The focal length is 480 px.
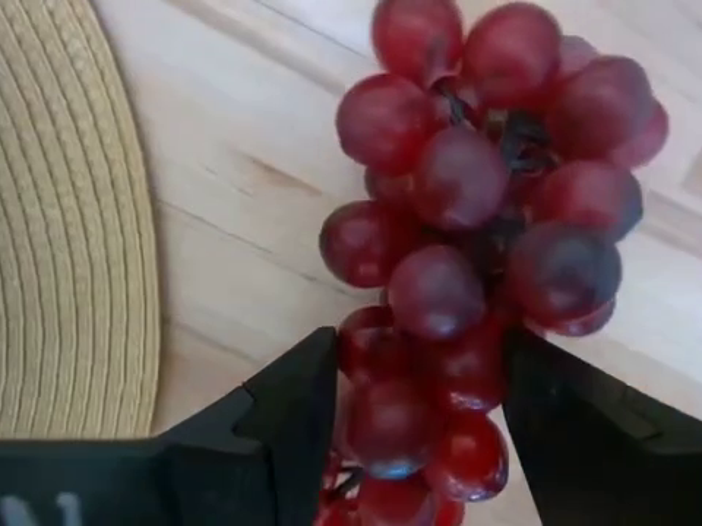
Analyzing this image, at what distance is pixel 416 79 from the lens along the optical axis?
0.306ft

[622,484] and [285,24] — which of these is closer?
[622,484]

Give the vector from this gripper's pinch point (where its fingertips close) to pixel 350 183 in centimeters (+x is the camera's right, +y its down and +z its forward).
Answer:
(-1.6, -4.1, 1.8)

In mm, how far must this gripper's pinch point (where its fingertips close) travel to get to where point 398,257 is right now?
24

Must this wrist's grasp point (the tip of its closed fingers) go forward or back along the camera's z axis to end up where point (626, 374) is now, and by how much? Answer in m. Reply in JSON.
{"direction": "forward", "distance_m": 0.023}

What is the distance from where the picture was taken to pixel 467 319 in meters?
0.088

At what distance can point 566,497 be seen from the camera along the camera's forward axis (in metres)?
0.073

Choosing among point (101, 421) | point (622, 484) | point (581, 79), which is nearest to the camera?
point (622, 484)

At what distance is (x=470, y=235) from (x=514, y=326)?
0.070 ft

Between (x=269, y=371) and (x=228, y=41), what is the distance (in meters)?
0.087

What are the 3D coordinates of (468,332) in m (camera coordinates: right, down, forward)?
(0.024, 0.014, 0.093)

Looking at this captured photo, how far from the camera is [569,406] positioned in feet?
0.234

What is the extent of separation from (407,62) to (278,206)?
53 millimetres

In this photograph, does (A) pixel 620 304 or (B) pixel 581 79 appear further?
(A) pixel 620 304

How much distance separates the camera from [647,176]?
0.392 ft

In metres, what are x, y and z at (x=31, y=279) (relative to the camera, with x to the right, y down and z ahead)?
(-0.089, 0.005, 0.136)

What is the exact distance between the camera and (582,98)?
0.281 ft

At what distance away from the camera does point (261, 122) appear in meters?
0.125

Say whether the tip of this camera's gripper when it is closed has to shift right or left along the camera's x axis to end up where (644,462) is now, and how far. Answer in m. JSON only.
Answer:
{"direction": "right", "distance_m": 0.019}

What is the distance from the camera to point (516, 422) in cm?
9.1

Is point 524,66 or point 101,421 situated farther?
point 101,421

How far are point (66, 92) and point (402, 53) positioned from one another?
0.090 m

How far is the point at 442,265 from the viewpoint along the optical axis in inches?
3.43

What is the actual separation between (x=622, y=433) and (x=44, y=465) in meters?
0.062

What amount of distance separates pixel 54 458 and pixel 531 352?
7.6cm

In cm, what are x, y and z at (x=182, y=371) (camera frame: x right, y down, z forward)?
(-4.9, 3.2, 14.1)

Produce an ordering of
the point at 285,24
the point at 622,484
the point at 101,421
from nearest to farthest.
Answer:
the point at 622,484 < the point at 285,24 < the point at 101,421
